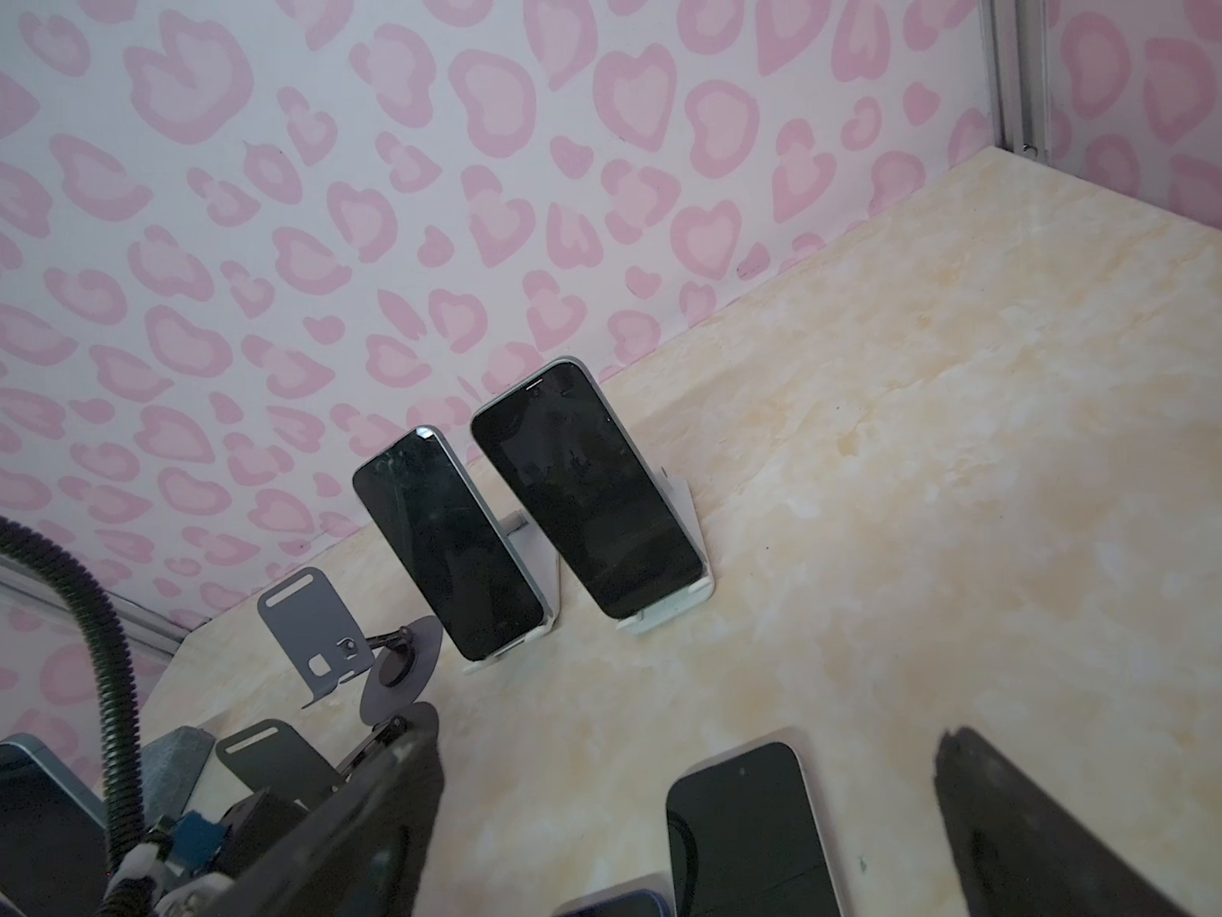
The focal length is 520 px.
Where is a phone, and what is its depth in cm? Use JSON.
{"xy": [556, 444], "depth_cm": 28.1}
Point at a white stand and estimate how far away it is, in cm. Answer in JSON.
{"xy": [654, 615], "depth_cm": 32.3}
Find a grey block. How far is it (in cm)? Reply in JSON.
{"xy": [175, 757], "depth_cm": 47.1}
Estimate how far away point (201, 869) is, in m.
0.206
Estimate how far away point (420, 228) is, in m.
0.489
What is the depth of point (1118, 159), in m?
0.424
